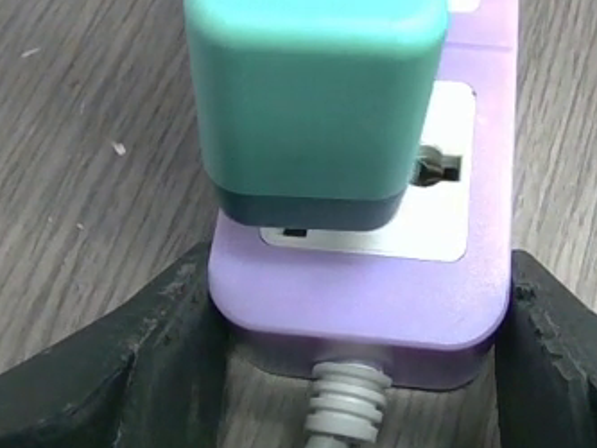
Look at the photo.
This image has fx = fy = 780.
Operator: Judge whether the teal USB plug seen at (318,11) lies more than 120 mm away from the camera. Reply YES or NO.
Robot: NO
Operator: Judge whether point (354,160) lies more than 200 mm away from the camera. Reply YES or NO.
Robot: NO
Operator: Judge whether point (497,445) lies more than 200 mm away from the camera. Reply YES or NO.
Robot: NO
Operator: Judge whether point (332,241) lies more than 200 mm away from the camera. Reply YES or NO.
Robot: NO
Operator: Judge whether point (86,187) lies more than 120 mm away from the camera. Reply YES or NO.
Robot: YES
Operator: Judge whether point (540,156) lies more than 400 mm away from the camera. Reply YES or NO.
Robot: NO
